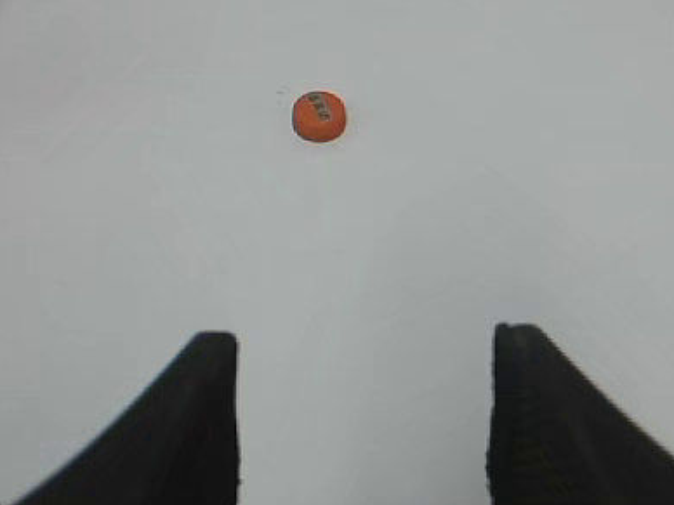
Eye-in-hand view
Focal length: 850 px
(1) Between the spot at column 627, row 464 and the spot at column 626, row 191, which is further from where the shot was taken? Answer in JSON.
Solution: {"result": "spot at column 626, row 191"}
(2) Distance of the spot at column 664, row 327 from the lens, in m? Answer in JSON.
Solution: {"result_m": 0.397}
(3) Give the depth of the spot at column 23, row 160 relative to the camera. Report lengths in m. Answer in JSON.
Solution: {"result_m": 0.457}
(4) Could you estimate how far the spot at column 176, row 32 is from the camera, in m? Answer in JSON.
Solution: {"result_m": 0.514}
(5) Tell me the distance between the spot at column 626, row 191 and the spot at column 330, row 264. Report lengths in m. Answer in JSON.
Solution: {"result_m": 0.162}
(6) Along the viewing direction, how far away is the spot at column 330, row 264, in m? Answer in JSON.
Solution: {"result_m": 0.418}
